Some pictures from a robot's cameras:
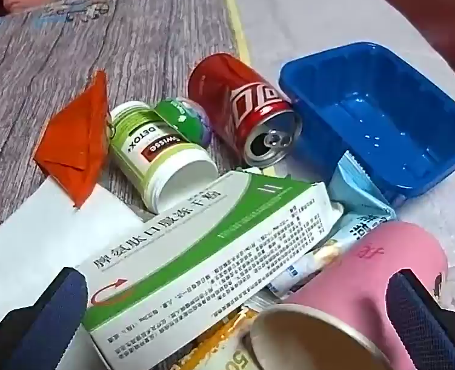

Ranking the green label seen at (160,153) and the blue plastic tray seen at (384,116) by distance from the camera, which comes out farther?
The blue plastic tray.
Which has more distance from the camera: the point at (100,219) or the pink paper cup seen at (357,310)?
The point at (100,219).
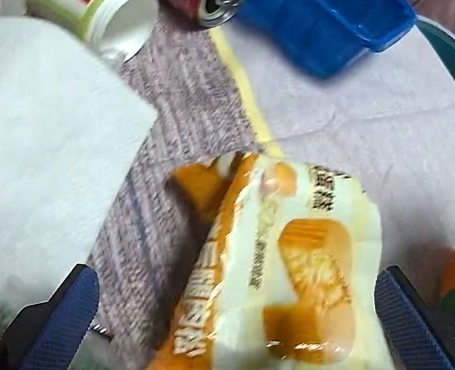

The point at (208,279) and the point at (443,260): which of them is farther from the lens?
The point at (443,260).
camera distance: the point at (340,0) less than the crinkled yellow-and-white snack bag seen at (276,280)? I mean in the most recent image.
No.
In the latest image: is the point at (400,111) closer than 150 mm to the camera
No.
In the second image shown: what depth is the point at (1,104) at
145 mm.
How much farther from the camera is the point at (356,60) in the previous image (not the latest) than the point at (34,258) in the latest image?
165 mm.
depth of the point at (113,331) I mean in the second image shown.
151 mm.
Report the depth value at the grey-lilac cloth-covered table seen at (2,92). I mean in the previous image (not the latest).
379 mm.
